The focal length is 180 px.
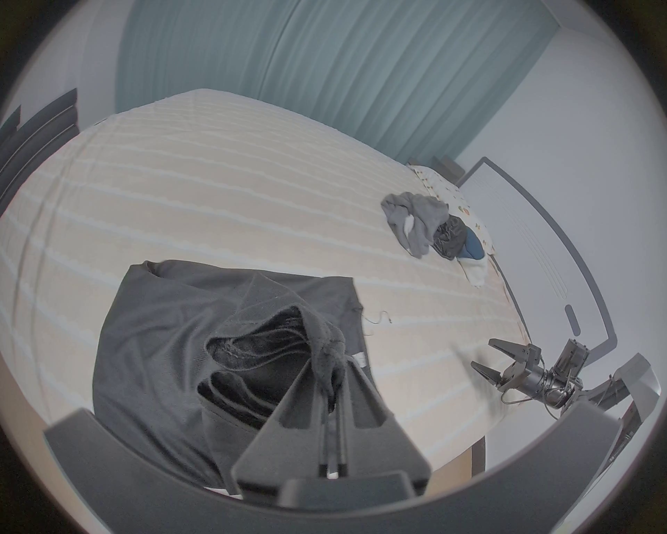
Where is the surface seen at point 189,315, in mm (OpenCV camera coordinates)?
(-152, 51, 156)

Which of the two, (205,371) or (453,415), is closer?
(205,371)

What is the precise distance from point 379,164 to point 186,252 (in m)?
0.89

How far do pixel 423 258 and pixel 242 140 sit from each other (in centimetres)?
60.5

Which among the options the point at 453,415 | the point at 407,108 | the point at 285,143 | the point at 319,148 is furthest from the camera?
the point at 407,108

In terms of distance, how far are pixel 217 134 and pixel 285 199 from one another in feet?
1.09

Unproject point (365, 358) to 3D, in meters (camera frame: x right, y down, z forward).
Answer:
(0.045, 0.128, 0.235)

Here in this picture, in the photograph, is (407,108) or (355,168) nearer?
(355,168)

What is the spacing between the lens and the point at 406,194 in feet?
1.79

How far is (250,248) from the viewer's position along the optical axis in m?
0.25

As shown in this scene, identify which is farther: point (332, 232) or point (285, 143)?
point (285, 143)

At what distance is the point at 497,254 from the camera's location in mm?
853

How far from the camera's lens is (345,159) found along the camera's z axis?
24.74 inches

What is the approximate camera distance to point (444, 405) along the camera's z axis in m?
0.24

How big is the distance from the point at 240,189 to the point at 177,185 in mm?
121

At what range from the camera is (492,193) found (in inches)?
36.27

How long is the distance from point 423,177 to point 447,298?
955 millimetres

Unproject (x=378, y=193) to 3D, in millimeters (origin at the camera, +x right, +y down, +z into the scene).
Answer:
(151, -247, 568)

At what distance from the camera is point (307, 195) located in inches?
15.09

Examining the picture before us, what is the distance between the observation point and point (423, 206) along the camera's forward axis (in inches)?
18.02

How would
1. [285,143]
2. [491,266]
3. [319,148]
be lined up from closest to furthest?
[285,143]
[319,148]
[491,266]

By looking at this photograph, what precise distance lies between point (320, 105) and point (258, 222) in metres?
1.29

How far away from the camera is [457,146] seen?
47.06 inches
